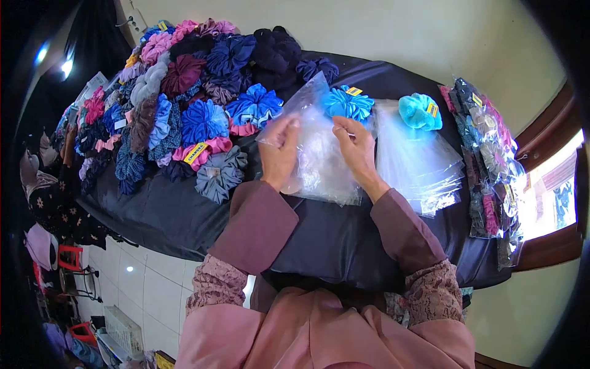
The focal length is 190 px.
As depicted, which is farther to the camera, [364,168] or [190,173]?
[190,173]

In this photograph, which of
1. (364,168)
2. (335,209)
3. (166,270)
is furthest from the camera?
(166,270)

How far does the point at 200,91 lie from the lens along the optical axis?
15.00 inches

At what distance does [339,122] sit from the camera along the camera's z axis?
0.362 m

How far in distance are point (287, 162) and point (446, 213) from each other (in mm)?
394

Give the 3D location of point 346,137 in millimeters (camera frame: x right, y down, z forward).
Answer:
(84, -96, 328)

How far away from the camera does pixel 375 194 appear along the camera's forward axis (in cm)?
31.9

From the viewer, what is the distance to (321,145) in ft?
1.315

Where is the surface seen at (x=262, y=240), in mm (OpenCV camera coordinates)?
(-66, 88, 319)

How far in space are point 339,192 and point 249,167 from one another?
0.201 meters

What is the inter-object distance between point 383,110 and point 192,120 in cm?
48.5

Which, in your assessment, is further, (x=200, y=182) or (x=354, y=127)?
(x=200, y=182)

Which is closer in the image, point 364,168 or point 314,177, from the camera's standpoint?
point 364,168

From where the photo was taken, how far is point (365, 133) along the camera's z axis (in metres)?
0.324

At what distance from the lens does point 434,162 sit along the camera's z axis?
14.44 inches

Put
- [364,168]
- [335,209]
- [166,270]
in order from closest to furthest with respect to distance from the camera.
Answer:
[364,168] < [335,209] < [166,270]

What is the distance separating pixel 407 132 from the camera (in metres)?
0.419

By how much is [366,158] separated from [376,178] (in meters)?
0.041

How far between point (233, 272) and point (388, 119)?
1.627 feet

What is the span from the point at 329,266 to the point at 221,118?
15.85 inches

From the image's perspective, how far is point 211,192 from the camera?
367 mm

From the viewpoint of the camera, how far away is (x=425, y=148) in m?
0.391

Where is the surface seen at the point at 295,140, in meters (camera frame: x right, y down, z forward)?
(-0.008, -0.087, 0.326)
